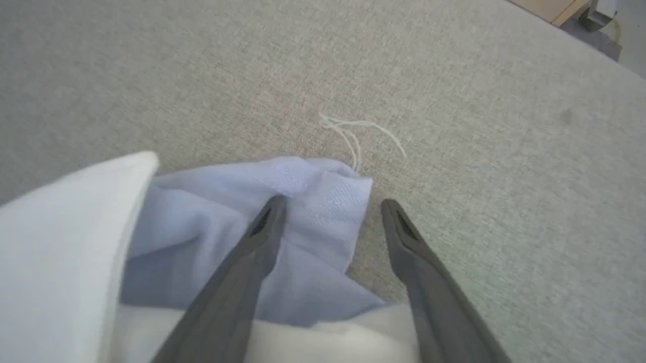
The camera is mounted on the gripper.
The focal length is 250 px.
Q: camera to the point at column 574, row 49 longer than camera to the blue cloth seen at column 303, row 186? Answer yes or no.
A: yes
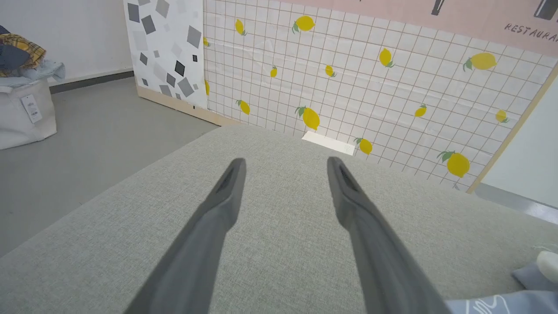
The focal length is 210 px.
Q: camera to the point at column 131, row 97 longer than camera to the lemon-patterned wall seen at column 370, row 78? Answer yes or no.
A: yes
